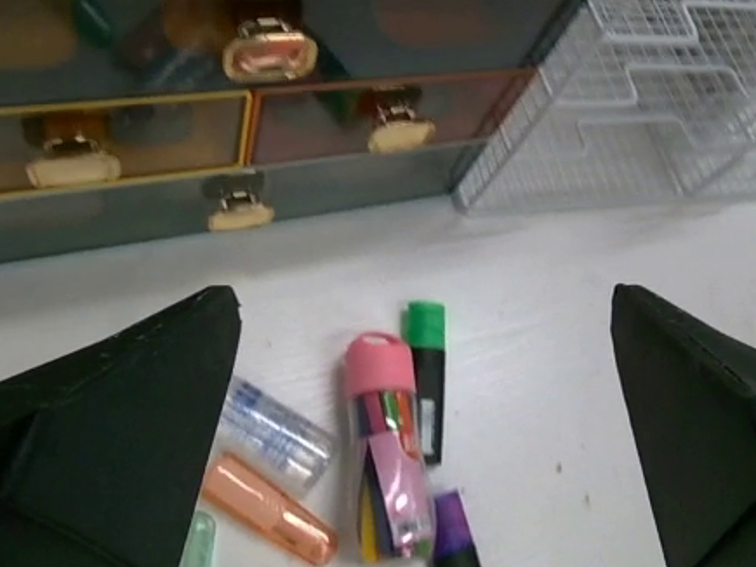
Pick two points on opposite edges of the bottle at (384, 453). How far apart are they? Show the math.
True size ≈ 12.8 cm
Edge pixels: (368, 332), (399, 558)
Size in the image = sqrt((399 - 368)^2 + (558 - 332)^2) = 228 px
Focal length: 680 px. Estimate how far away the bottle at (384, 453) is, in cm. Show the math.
Depth = focal length * true size / size in the image = 680 * 12.8 / 228 = 38.2 cm
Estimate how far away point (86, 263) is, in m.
0.413
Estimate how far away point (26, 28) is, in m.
0.248
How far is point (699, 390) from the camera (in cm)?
9.8
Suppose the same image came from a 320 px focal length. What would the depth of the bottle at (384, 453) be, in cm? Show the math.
Depth = focal length * true size / size in the image = 320 * 12.8 / 228 = 18.0 cm
